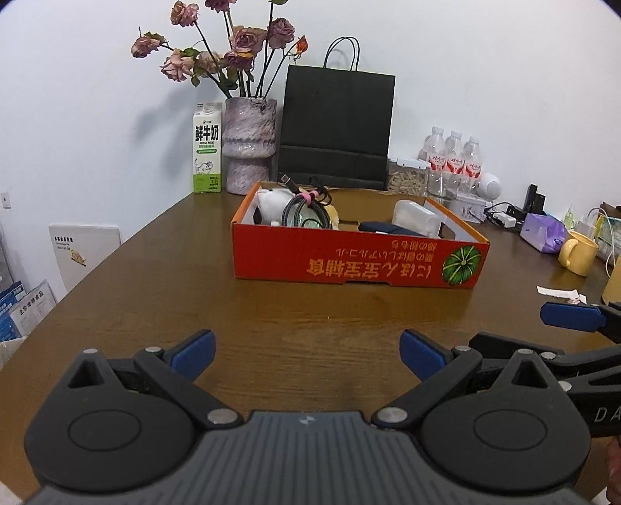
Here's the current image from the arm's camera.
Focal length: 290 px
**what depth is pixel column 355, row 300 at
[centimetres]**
32.7 cm

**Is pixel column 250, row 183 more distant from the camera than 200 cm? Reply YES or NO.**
NO

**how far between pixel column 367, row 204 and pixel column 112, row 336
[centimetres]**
46.9 cm

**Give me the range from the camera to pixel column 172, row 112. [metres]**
0.699 m

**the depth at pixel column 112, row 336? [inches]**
9.1 in

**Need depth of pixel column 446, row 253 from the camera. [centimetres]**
33.3 cm

